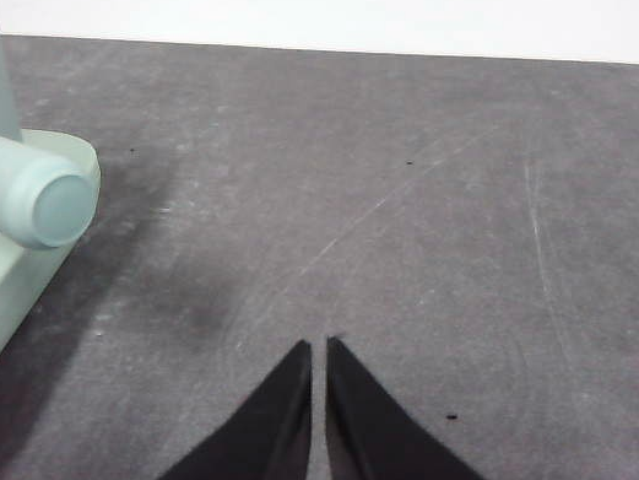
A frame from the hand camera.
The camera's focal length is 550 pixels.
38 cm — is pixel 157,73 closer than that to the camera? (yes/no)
No.
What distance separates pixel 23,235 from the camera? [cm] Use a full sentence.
Looking through the camera, pixel 23,235 is about 18 cm away.
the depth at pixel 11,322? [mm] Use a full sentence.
The distance from the camera to pixel 11,322 is 245 mm.
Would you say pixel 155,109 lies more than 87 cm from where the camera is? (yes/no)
No.
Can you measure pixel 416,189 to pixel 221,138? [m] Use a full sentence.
The 3D distance between pixel 416,189 and pixel 221,138 comes to 0.17 m.
